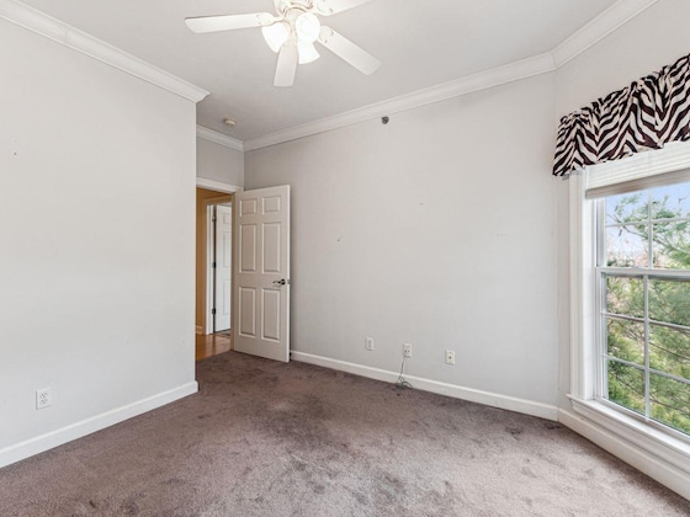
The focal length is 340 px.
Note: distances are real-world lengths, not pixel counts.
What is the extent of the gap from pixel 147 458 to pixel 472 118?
327cm

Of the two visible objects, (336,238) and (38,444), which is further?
(336,238)

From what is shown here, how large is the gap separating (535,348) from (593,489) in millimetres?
922

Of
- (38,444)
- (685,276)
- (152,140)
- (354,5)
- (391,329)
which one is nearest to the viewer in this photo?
(354,5)

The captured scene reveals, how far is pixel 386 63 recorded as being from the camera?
250 cm

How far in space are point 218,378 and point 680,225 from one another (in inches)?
143

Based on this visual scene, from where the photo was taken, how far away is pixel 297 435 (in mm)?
2241

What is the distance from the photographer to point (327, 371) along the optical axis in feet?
11.3

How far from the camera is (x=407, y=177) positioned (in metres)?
3.04

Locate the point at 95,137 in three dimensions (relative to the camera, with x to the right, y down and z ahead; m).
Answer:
(-1.70, -0.83, 2.32)

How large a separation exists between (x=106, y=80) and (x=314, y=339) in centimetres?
282

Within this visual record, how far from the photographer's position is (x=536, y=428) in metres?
2.27

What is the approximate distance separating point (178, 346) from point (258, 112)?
2.31m

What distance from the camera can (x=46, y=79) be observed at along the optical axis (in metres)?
2.11

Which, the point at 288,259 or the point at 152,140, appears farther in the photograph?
the point at 288,259

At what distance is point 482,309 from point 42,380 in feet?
9.92

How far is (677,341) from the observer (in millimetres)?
1733

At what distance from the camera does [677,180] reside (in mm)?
1689

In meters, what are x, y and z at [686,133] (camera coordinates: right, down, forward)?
(1.59, -0.58, 1.53)

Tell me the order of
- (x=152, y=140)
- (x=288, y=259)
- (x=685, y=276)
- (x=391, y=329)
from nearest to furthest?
(x=685, y=276)
(x=152, y=140)
(x=391, y=329)
(x=288, y=259)

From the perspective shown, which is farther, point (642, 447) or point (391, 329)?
point (391, 329)

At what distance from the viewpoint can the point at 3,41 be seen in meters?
1.95

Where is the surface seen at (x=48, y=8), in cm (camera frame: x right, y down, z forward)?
(-173, -146, 199)
